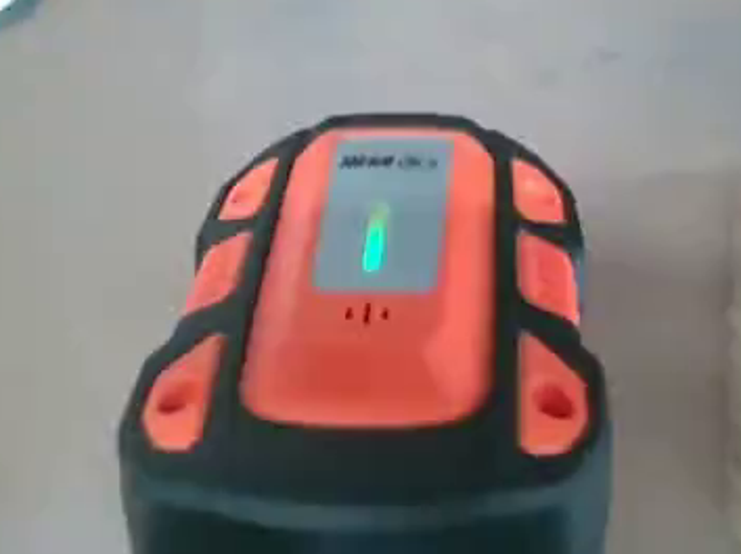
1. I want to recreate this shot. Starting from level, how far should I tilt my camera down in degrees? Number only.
78
